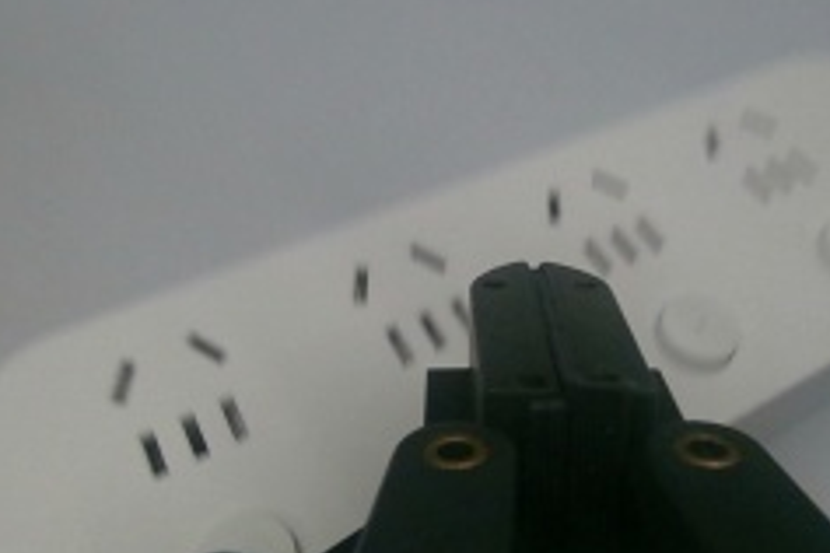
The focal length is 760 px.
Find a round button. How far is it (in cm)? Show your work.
Pixel: (695, 323)
Edge pixels: (669, 303), (729, 363)
Apparent size = sqrt((729 - 669)**2 + (363 - 303)**2) = 85 px
Real size ~ 1.4 cm
Distance from the camera = focal length * real size / apparent size = 760 * 1.4 / 85 = 12.5 cm
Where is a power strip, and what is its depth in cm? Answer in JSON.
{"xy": [782, 218], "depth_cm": 15.1}
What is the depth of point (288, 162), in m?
0.193
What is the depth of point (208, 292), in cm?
13.3
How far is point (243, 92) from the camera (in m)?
0.207
